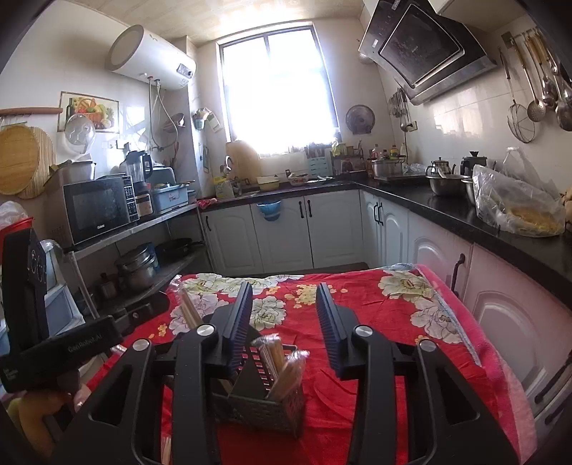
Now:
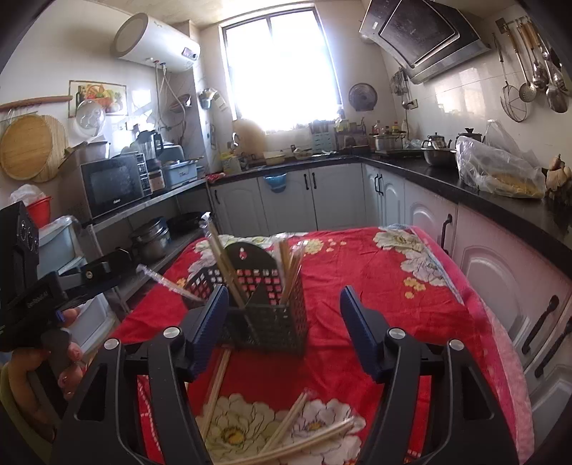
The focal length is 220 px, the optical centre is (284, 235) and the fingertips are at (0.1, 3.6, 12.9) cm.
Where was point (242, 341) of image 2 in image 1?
[229, 418]
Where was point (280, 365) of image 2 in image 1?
[272, 445]
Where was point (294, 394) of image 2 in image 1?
out of view
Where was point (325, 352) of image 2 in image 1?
[325, 435]
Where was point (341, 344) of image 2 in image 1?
[343, 427]
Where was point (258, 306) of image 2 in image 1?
[245, 398]
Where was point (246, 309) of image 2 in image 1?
[231, 399]
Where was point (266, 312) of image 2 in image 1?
[254, 404]
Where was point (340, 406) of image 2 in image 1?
out of view
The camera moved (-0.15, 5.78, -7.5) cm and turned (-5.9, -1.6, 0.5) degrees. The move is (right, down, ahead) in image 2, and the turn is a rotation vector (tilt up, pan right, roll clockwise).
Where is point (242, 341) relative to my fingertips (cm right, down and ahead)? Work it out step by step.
Same point in image 1: (229, 418)
Lens distortion: too large to triangulate
Depth by eye ~ 31.7 cm
Right of the camera ~ -6.8 cm
Down from the camera ~ 17.0 cm
From the fingertips = (right, down, depth) - fingertips = (-6.8, 17.0, 31.7) - (0.1, 3.6, 12.9) = (-6.9, 13.4, 18.8) cm
Between the fingers? no
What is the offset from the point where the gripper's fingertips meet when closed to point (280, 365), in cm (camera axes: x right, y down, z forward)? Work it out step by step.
Same point in image 1: (272, 445)
Lens distortion: too large to triangulate
Depth by eye ~ 28.2 cm
Right of the camera ~ -0.6 cm
Down from the camera ~ 19.0 cm
From the fingertips = (right, down, depth) - fingertips = (-0.6, 19.0, 28.2) - (0.1, 3.6, 12.9) = (-0.7, 15.4, 15.3) cm
Between the fingers? no
